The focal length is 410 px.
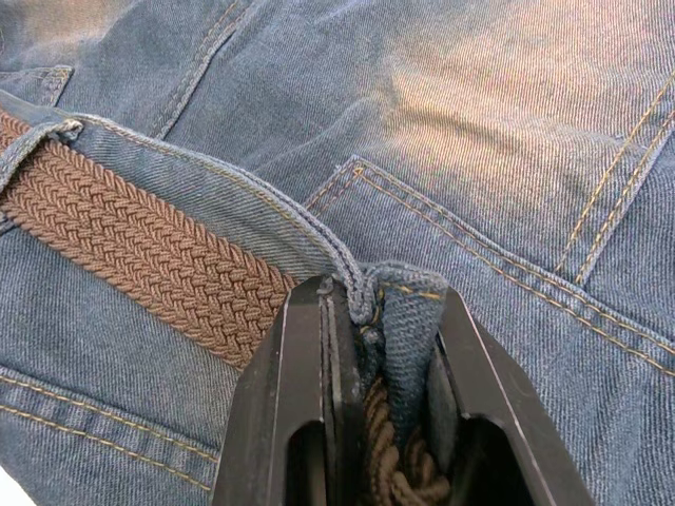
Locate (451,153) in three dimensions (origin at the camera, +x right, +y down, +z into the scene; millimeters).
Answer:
(39, -33, 142)

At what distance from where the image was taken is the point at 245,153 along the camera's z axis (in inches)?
6.29

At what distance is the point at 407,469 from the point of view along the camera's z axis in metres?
0.07

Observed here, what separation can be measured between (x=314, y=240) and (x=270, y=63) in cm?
12.2

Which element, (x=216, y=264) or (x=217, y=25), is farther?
(x=217, y=25)

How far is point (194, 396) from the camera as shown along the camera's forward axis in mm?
98

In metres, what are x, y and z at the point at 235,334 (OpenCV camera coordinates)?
(-0.024, 0.020, 0.099)

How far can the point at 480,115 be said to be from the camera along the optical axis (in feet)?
0.49

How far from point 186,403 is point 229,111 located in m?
0.12

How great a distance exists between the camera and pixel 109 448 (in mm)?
94

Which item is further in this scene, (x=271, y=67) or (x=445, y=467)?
(x=271, y=67)

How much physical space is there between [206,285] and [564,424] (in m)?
0.09

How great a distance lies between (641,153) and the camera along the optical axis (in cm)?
12.6

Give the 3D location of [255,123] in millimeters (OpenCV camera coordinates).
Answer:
(-33, -51, 166)

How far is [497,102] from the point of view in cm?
15.2

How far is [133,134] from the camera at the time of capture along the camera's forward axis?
0.12 metres

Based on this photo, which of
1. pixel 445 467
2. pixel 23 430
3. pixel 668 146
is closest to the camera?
pixel 445 467

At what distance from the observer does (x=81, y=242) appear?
114mm

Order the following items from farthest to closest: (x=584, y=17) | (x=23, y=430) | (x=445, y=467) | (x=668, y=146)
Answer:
(x=584, y=17), (x=668, y=146), (x=23, y=430), (x=445, y=467)

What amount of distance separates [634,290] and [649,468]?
42mm

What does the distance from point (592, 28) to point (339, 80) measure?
0.335 feet

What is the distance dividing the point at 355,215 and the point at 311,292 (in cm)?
6.0

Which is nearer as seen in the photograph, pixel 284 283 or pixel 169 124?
pixel 284 283
